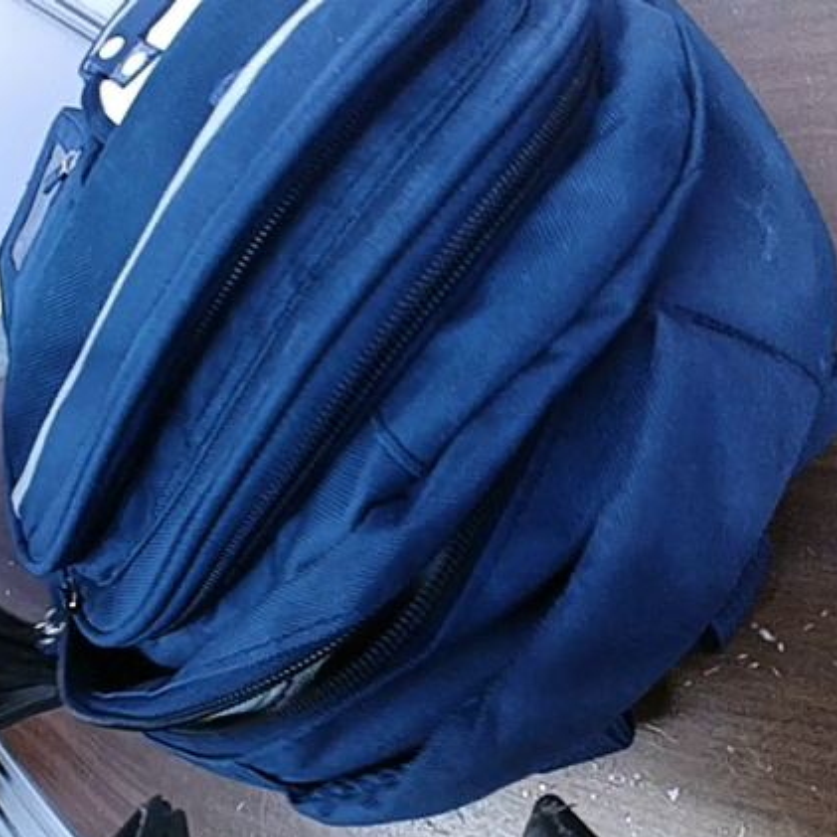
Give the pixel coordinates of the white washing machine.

not in view

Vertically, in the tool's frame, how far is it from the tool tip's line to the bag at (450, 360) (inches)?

up by 2.2 inches

